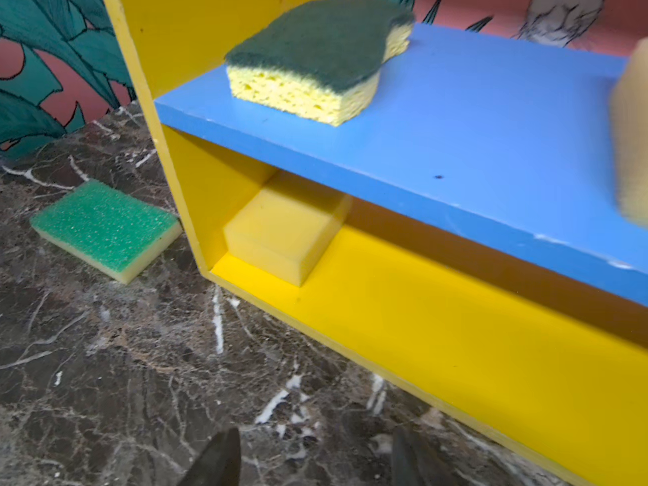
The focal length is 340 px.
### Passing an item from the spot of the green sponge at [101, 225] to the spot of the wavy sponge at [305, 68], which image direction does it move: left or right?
right

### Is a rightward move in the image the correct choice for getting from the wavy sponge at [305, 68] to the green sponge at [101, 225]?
no

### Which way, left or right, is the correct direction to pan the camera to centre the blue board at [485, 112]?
right

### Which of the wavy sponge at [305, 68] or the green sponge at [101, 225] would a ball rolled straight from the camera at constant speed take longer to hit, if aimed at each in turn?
the green sponge

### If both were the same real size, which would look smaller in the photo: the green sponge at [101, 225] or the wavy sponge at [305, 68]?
the green sponge

